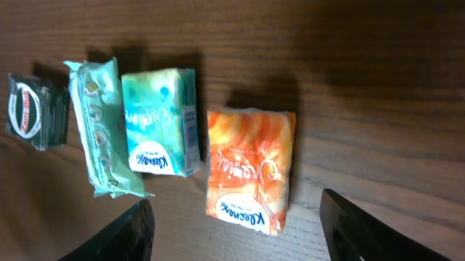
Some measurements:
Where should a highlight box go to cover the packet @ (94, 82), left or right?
Left.

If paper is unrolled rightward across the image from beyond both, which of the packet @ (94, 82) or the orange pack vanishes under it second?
The orange pack.

